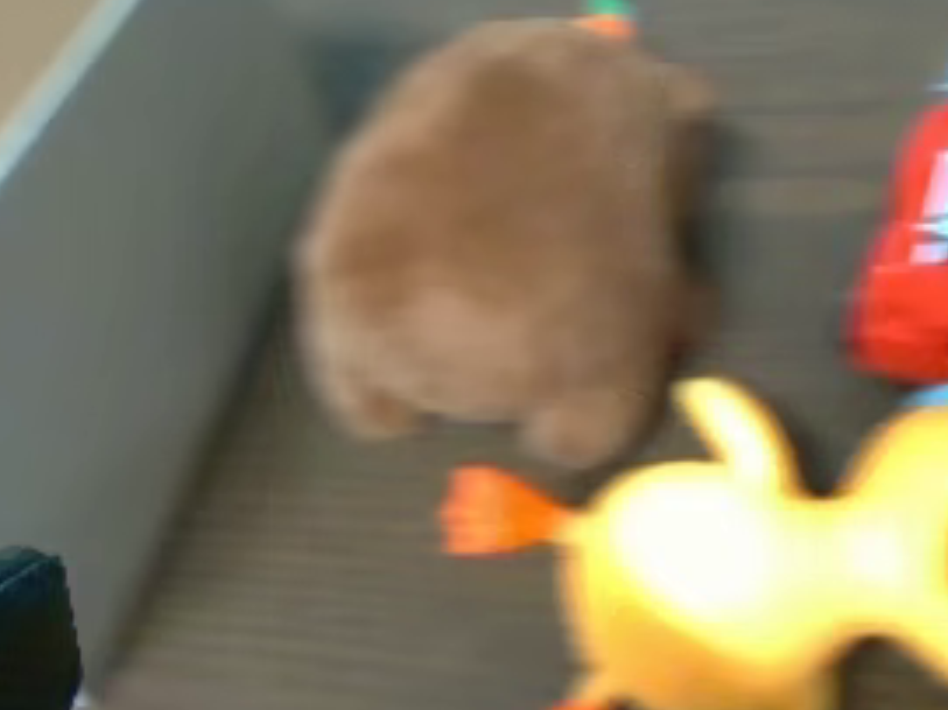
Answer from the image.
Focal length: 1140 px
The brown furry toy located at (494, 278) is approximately 3.3 in in width.
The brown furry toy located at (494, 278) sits 9.4 in from the camera.
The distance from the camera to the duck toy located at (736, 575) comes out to 8.0 in.
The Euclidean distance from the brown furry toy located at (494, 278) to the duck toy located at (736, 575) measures 3.1 in.
